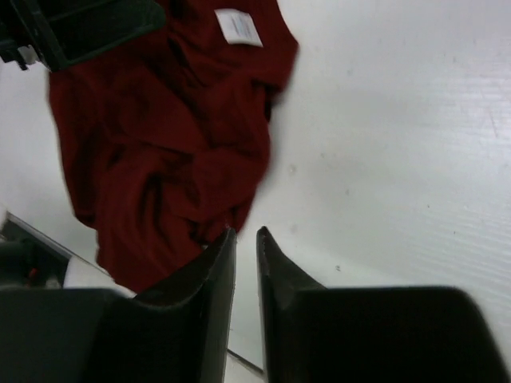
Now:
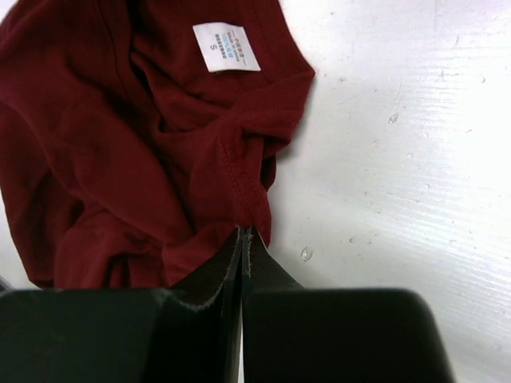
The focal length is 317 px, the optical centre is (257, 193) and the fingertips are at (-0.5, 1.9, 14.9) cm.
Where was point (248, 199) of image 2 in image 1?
[254, 128]
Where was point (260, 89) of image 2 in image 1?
[261, 54]
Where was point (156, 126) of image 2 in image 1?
[185, 83]
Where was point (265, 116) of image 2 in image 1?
[265, 72]
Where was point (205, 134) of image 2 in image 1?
[221, 85]
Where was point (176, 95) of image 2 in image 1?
[202, 59]
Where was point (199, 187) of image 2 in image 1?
[217, 121]
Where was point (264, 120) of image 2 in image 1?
[264, 75]
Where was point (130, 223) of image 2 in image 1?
[166, 147]
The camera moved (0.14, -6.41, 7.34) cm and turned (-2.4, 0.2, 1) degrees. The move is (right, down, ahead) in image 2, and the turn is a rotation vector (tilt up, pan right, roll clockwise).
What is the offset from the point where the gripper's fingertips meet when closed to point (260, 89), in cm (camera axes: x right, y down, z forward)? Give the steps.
Match in image 1: (261, 54)
Lens distortion: small
Corrected for the turn = (261, 54) rotated by (2.4, -0.2, -1) degrees = (257, 38)
Shift in y = 38 - 89 = -51 px
Pixels from centre = 38 - 193 = -155 px
Depth = (focal length * move down - pixels from centre * move ahead) / shift = (317 * (-6.41) - (-155) * 7.34) / (-51) = (-2031.97 - (-1137.7)) / (-51) = -894.27 / (-51) = 17.5 cm
Right of the camera = (x - centre x) * depth / focal length = (260 - 257) * 17.5 / 317 = 0.2 cm
Down from the camera = (y - centre y) * depth / focal length = (89 - 193) * 17.5 / 317 = -5.7 cm
From the fingertips = (right, down, depth) - fingertips = (0.2, -5.7, 17.5) - (-0.5, 1.9, 14.9) = (0.7, -7.6, 2.6) cm
Between the fingers? no
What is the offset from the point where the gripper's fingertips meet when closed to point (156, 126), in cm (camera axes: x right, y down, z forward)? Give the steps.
Match in image 1: (185, 83)
Lens distortion: small
Corrected for the turn = (185, 83) rotated by (2.4, -0.2, -1) degrees = (181, 69)
Shift in y = 69 - 126 = -57 px
Pixels from centre = 69 - 193 = -124 px
Depth = (focal length * move down - pixels from centre * move ahead) / shift = (317 * (-6.41) - (-124) * 7.34) / (-57) = (-2031.97 - (-910.16)) / (-57) = -1121.81 / (-57) = 19.7 cm
Right of the camera = (x - centre x) * depth / focal length = (156 - 257) * 19.7 / 317 = -6.3 cm
Down from the camera = (y - centre y) * depth / focal length = (126 - 193) * 19.7 / 317 = -4.2 cm
From the fingertips = (right, down, depth) - fingertips = (-6.3, -4.2, 19.7) - (-0.5, 1.9, 14.9) = (-5.8, -6.1, 4.8) cm
Between the fingers? no
